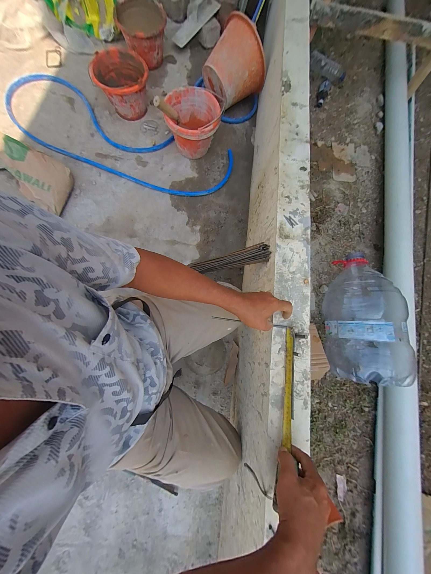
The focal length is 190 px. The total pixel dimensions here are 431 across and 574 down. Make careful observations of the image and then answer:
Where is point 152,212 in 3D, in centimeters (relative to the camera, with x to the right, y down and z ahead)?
(-30.2, -35.5, 88.7)

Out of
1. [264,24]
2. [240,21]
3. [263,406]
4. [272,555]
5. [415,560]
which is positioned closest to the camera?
[272,555]

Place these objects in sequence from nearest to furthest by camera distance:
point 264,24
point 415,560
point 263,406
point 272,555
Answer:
point 272,555
point 263,406
point 415,560
point 264,24

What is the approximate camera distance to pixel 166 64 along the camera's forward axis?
1.019 metres

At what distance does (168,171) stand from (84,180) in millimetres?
400

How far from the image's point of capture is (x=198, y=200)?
91.3cm

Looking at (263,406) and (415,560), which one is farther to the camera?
(415,560)

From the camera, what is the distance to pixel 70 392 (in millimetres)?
203

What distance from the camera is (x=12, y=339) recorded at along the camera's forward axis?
0.545ft

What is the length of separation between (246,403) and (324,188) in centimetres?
102.8

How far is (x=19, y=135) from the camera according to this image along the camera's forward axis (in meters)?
0.912

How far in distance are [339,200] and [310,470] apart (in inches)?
41.25

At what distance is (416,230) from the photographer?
913 mm

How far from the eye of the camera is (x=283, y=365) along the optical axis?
44.4 cm

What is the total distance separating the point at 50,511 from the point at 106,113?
1416mm

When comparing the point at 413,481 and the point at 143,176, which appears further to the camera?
the point at 143,176

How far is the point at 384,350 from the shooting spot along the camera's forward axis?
0.557 metres

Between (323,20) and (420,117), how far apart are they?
2.484 feet

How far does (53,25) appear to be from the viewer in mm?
967

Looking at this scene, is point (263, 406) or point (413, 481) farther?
point (413, 481)

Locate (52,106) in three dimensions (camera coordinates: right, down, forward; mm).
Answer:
(-827, -917, 942)

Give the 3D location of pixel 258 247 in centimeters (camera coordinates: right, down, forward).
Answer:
(13.0, -11.9, 56.5)

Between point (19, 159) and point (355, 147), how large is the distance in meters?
1.547
